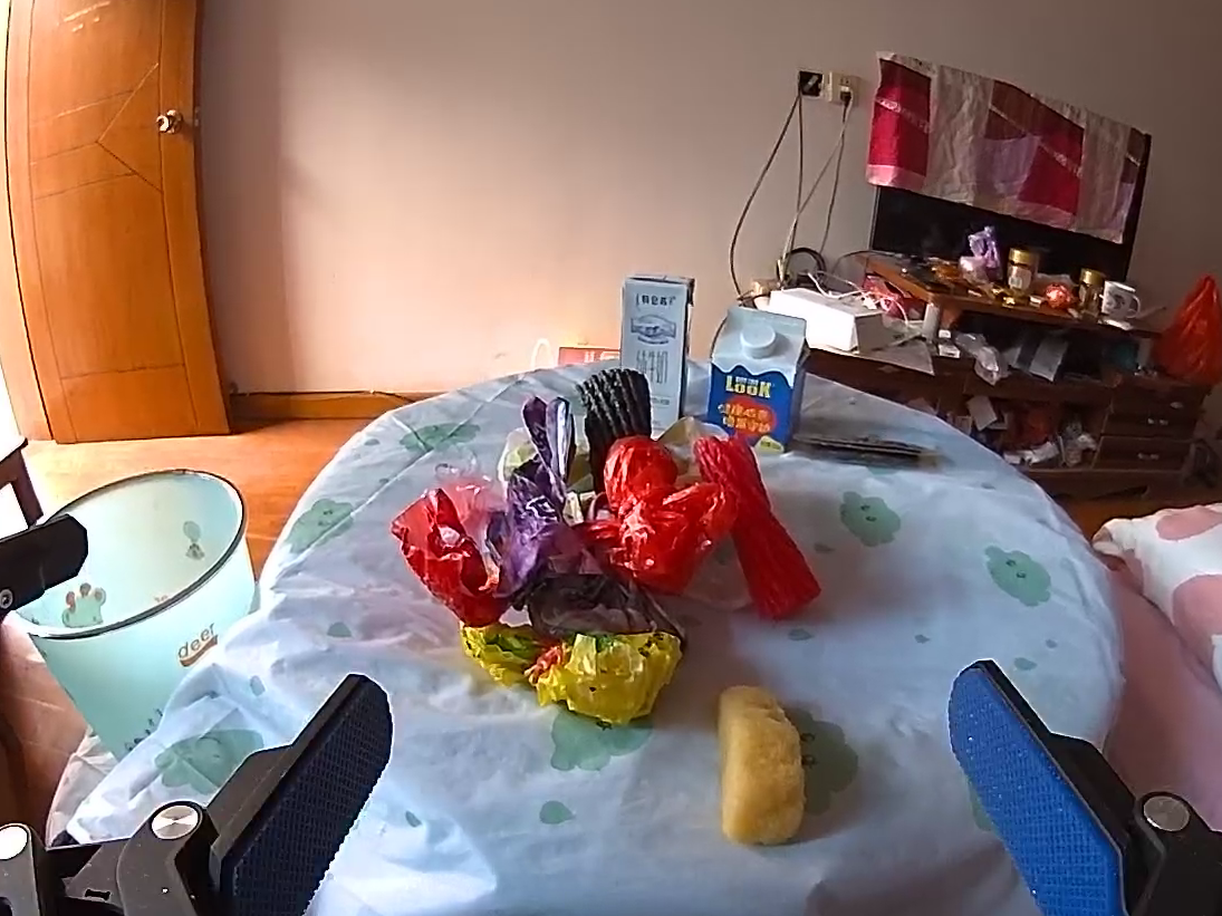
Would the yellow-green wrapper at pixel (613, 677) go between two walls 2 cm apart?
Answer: no
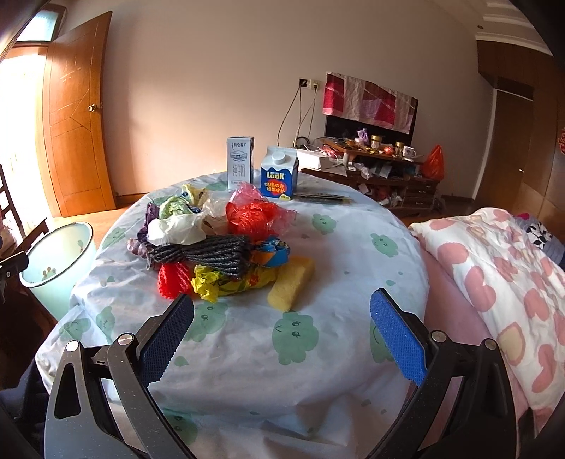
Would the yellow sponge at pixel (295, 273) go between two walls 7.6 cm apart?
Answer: yes
